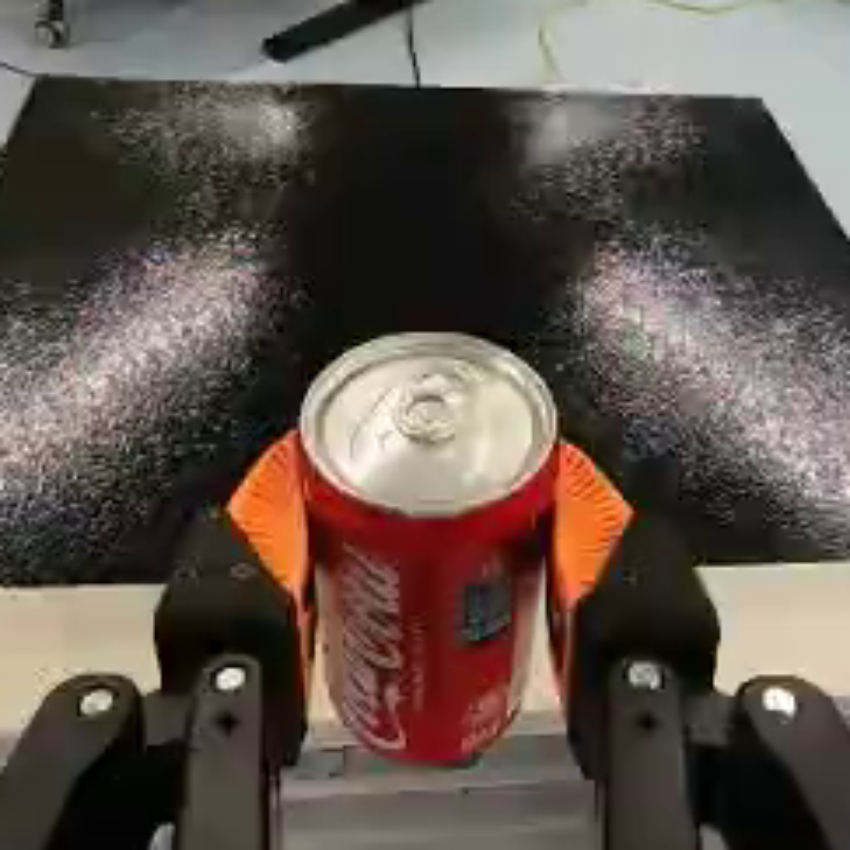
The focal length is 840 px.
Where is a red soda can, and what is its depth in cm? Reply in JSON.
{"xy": [428, 638], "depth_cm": 18.2}
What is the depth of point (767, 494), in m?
0.348
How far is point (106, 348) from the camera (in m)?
0.373
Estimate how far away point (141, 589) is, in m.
0.297
